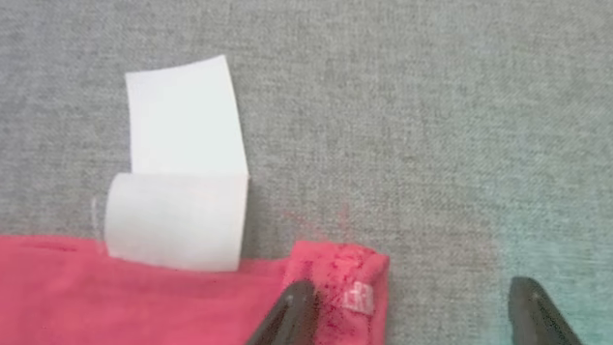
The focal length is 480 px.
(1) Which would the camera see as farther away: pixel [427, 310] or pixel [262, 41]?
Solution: Pixel [262, 41]
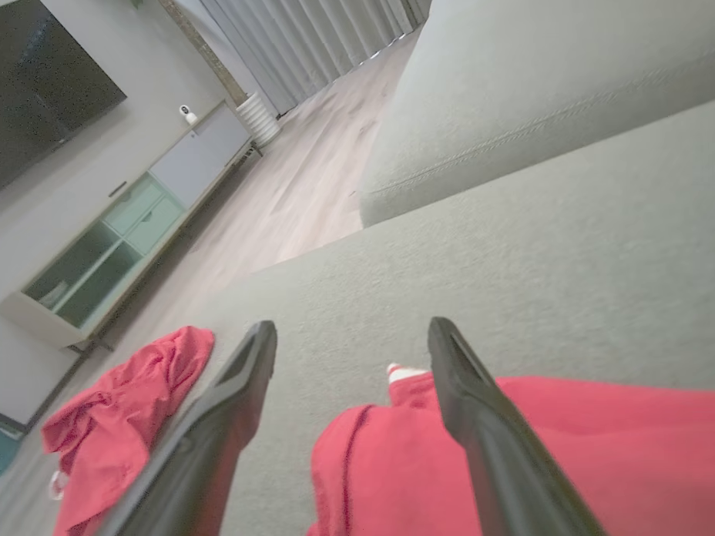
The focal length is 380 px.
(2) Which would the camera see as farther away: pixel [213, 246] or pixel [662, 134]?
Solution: Pixel [213, 246]
